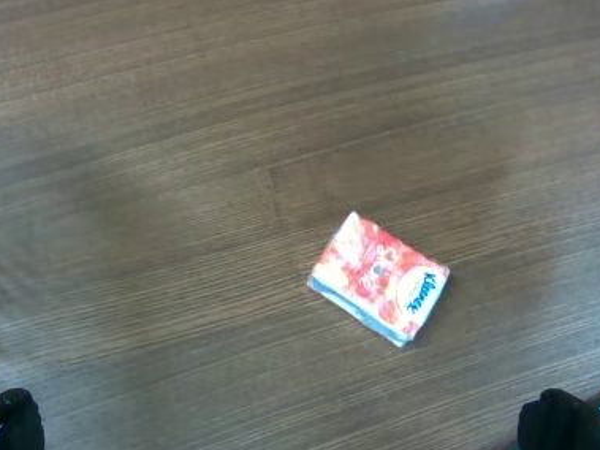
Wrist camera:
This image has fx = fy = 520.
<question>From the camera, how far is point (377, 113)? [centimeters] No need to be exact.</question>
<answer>39cm</answer>
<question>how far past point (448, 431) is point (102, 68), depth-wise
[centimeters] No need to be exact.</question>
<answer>7cm</answer>
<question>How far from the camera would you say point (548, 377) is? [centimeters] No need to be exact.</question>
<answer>33cm</answer>
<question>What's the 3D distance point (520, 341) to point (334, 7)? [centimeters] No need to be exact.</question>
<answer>29cm</answer>
